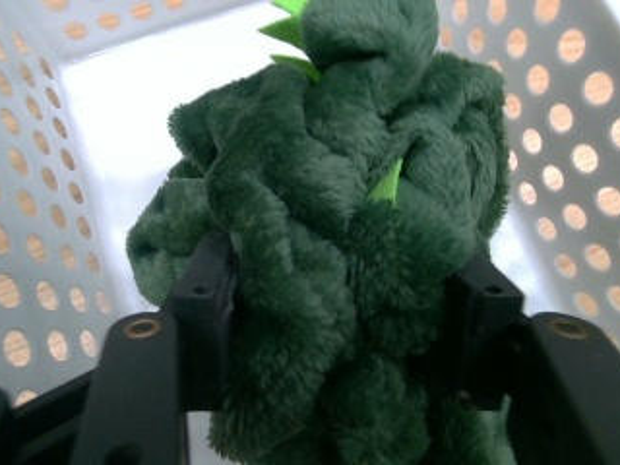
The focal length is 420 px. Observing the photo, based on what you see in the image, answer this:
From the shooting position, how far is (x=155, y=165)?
16.6 cm

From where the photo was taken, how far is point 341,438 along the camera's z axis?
74 mm

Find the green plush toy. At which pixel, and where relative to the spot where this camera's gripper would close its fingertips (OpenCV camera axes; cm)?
[328,212], offset (0.0, -1.0, -3.8)

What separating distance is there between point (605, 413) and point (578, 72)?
0.102m

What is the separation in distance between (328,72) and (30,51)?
0.418 ft

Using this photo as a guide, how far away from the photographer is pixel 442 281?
0.072 m

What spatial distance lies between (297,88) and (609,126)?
8.6 cm

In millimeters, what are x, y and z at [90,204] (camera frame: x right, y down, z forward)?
(-85, -11, 156)

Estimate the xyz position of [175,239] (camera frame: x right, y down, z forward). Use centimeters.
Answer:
(-3.4, 0.2, 10.5)

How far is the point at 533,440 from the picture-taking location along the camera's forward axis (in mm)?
64

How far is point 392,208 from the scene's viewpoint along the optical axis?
7.7 centimetres

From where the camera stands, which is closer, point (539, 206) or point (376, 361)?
point (376, 361)

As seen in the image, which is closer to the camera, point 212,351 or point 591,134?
point 212,351

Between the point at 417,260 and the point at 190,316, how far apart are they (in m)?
0.039

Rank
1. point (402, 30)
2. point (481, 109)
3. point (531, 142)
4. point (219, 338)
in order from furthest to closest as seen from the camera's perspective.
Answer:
point (531, 142), point (481, 109), point (402, 30), point (219, 338)

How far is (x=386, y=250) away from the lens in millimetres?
74

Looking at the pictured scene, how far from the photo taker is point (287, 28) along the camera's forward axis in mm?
94

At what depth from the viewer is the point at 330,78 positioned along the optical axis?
0.092m
